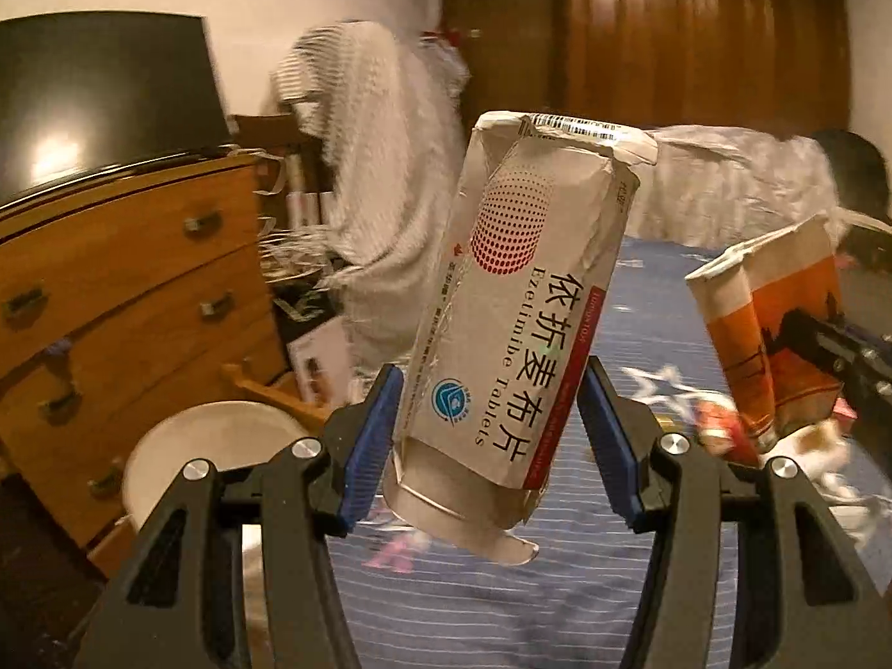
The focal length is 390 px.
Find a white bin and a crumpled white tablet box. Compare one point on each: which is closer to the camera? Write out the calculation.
White bin: at (212, 448), depth ≈ 35.8 cm
Crumpled white tablet box: at (520, 287), depth ≈ 10.3 cm
Compare the depths: 10.3 < 35.8
Closer: crumpled white tablet box
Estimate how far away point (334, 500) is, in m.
0.06
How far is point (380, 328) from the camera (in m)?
1.21
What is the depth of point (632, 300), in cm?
82.2
